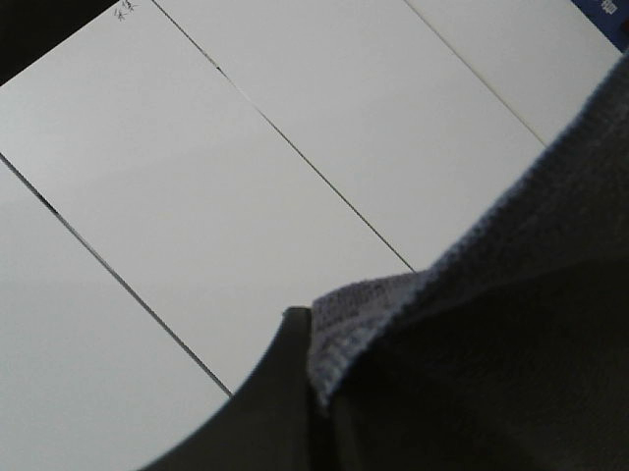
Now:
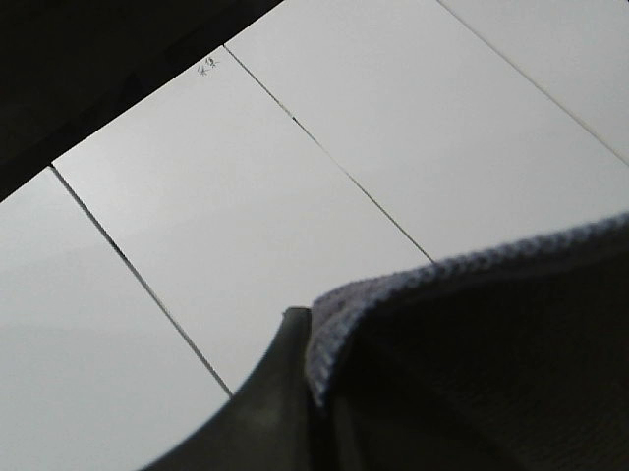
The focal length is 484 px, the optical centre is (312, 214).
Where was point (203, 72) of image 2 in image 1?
[121, 16]
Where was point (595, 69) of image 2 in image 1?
[493, 24]
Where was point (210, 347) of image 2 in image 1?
[148, 290]
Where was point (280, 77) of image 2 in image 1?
[202, 23]
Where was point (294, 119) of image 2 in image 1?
[218, 68]
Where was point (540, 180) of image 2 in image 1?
[440, 129]
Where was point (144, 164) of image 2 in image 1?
[66, 115]
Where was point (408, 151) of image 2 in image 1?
[327, 102]
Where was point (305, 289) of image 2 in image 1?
[234, 234]
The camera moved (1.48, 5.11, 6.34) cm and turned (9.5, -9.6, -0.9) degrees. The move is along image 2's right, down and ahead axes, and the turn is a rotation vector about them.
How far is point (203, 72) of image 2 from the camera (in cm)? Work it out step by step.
In image 1: (121, 16)
Lens distortion: small
Corrected for the turn = (121, 16) rotated by (-9.5, 9.6, 0.9) degrees = (219, 110)
Parallax in y = 110 − 72 = 38 px
Pixels from centre = 110 − 214 = -104 px
Depth = (focal length × move down − pixels from centre × move ahead) / parallax = (484 × 5.11 − (-104) × 6.34) / 38 = (2473.24 − (-659.36)) / 38 = 3132.6 / 38 = 82.4 cm
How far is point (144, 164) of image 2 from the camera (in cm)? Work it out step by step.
In image 1: (66, 115)
Lens distortion: small
Corrected for the turn = (66, 115) rotated by (-9.5, 9.6, 0.9) degrees = (165, 198)
Parallax in y = 198 − 164 = 34 px
Pixels from centre = 198 − 214 = -16 px
Depth = (focal length × move down − pixels from centre × move ahead) / parallax = (484 × 5.11 − (-16) × 6.34) / 34 = (2473.24 − (-101.44)) / 34 = 2574.68 / 34 = 75.7 cm
